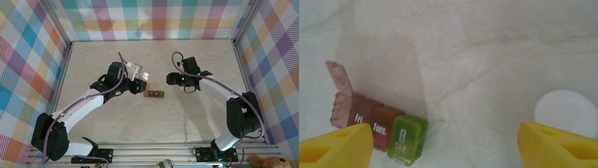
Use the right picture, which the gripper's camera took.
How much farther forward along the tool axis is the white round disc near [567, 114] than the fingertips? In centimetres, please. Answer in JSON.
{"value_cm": 5.3}

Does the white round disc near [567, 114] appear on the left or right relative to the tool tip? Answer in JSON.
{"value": "right"}

